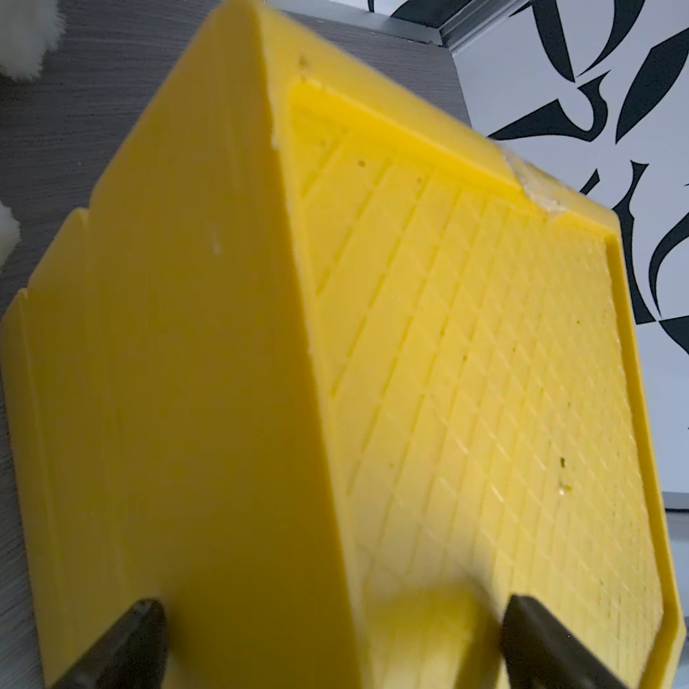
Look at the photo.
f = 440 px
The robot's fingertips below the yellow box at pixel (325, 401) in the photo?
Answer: yes
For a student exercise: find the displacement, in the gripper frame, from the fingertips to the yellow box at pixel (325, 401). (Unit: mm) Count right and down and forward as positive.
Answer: [0, -55, -5]
